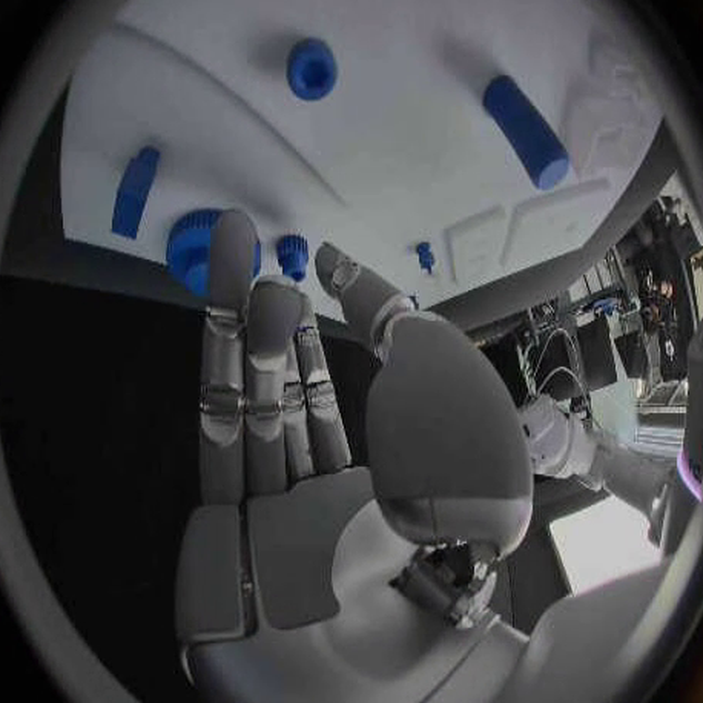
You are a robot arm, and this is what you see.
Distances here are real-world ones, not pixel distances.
Q: Determine the distance from the spot at (204, 223) to the spot at (295, 218). Roughly is fine.
A: approx. 54 millimeters
Q: How much further from the camera does the spot at (462, 237) appear to be than the spot at (445, 163)? Roughly is fine.
A: approx. 56 millimeters
Q: How far does the spot at (468, 207) sit from the spot at (462, 237)? Roughly is fine.
A: approx. 25 millimeters
Q: Nearer to camera: the spot at (458, 284), or the spot at (269, 178)?
A: the spot at (269, 178)
Q: what is distance of the spot at (204, 223) to the camera
Roughly is fine.
A: approx. 86 millimeters
Q: How far is the spot at (269, 178) located from the spot at (458, 284)? Roughly is fine.
A: approx. 245 millimeters
Q: Compute the depth of the spot at (468, 207) in camera coordinates. Roughly is fine.
A: approx. 125 millimeters
Q: Can you tell how far the spot at (295, 218) is from the camera? Roughly is fine.
A: approx. 116 millimeters
